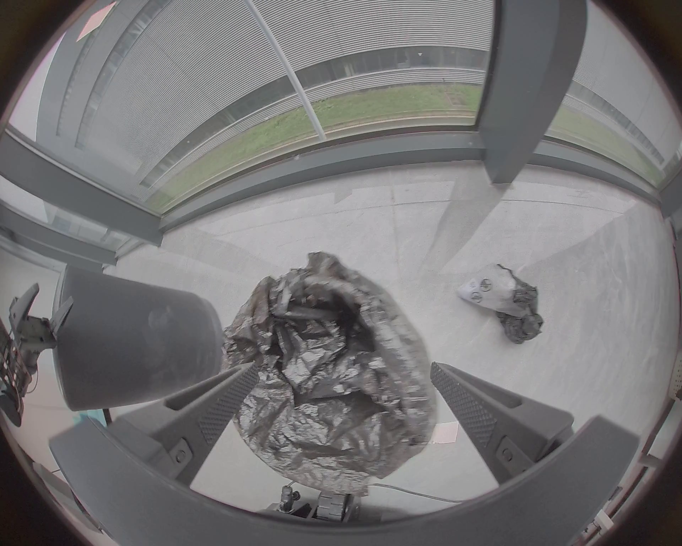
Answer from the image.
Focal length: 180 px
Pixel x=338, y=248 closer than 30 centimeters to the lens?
no
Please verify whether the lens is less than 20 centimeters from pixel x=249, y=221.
no
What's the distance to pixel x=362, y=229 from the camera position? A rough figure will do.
~42 centimeters
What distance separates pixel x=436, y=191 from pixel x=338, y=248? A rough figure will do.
~28 centimeters
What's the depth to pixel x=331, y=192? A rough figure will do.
~46 centimeters
